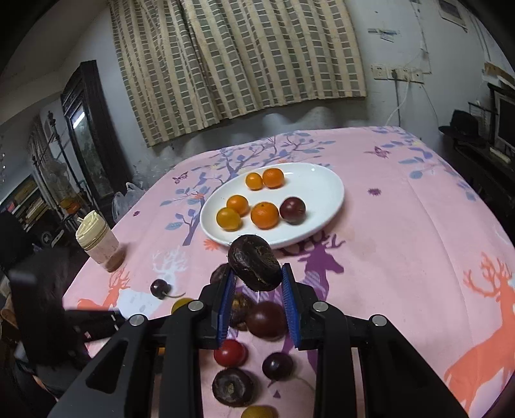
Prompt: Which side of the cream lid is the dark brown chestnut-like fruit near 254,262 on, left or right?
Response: right

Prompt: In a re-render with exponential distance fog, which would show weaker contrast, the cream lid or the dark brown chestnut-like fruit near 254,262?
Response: the cream lid

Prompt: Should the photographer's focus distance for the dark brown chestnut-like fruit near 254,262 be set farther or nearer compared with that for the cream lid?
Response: nearer

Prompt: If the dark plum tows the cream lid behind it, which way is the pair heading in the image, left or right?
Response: right

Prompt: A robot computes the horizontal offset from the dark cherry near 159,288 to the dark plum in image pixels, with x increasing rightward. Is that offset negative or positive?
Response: positive

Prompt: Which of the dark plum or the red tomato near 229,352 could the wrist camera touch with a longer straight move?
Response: the dark plum

